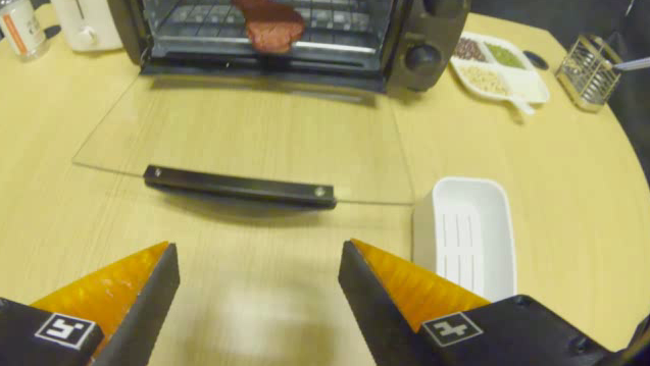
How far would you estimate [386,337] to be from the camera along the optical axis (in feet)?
0.327

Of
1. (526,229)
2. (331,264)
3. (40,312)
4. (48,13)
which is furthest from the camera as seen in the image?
(48,13)

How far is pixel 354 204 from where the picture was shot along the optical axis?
0.273m

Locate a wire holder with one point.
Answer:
(587, 71)

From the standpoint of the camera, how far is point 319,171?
28.8 cm

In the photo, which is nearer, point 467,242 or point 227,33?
point 467,242

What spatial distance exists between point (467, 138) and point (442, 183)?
0.125 meters

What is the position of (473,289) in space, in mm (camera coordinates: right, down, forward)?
(122, 102, 230)

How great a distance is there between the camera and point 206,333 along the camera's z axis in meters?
0.193

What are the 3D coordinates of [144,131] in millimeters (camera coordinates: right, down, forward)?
(-178, -54, 287)

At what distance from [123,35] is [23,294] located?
0.313 metres

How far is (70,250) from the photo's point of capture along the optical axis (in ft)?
0.668

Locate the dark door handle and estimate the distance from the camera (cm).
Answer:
(240, 187), 21.6 cm

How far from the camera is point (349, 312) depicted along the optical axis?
8.61 inches

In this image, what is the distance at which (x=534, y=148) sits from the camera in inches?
13.49

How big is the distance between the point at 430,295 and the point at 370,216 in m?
0.158

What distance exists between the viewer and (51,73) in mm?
317

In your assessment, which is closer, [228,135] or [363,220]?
[363,220]

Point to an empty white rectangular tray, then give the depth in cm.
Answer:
(467,237), 25.6 cm

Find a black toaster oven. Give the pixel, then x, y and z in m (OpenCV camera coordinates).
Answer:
(425, 16), at (0.100, -0.166, 0.255)

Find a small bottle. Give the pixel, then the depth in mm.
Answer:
[17, 15], 242 mm

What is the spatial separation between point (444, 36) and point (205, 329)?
347mm

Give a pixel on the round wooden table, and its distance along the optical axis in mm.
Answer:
[7, 198], 209 mm
